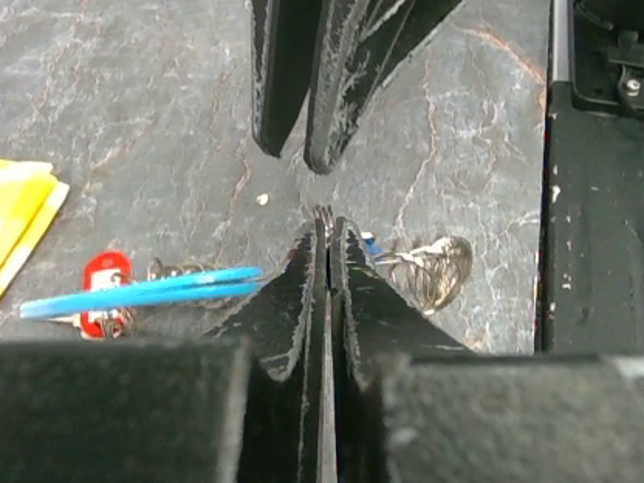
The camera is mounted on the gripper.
the red tag lateral side - Left.
the red tag camera range - 12.0 inches.
